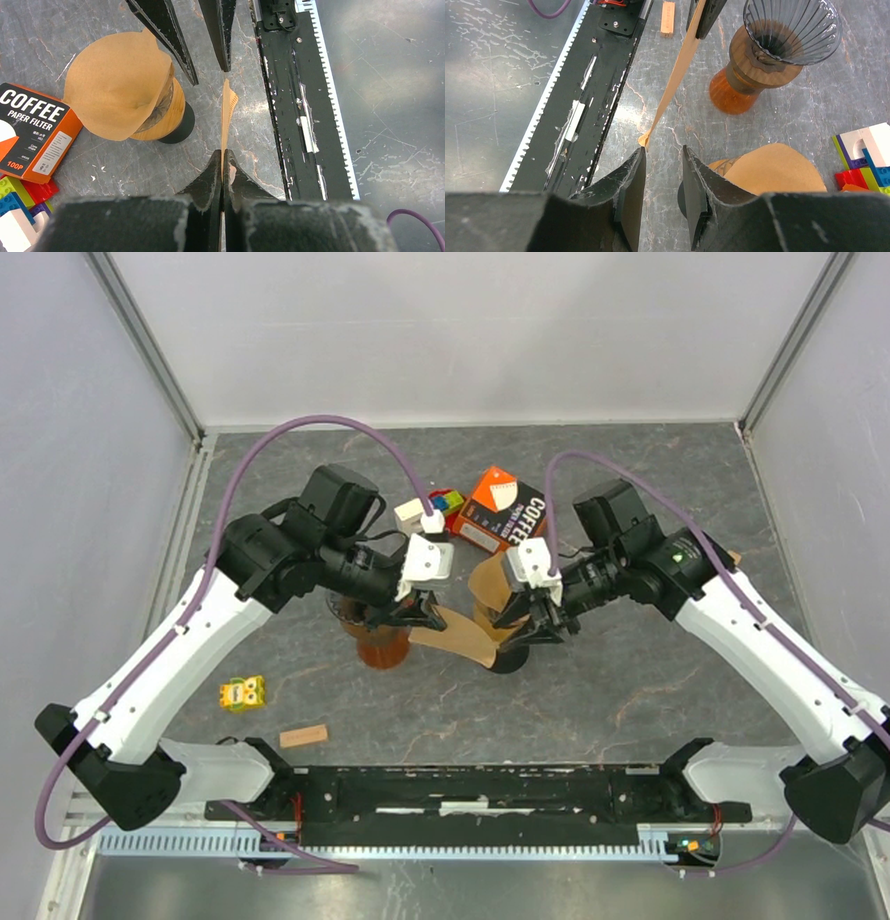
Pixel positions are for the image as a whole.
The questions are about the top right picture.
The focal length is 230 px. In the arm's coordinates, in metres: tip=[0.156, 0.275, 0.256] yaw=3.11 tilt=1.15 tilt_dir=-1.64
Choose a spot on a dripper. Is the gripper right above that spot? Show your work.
Dripper: at (786, 26)
Going straight down, the gripper lands at: (653, 174)
Offset right in the image ≈ 0.164 m
Offset up in the image ≈ 0.179 m
Image right, in the arm's axes = (cos(yaw), sin(yaw)) = (cos(3.11), sin(3.11)) = (-1.000, 0.032)
Image up, in the arm's axes = (-sin(yaw), cos(yaw)) = (-0.032, -1.000)
Move = offset right × image right + offset up × image up = 0.164 × (-1.000, 0.032) + 0.179 × (-0.032, -1.000) = (-0.170, -0.174) m
Target = tip + move = (0.156, 0.275) + (-0.170, -0.174) = (-0.014, 0.101) m
Distance to move = √((-0.170)² + (-0.174)²) = 0.243 m
Lined up (within 0.02 m)? 0.243 ≥ 0.02, so no
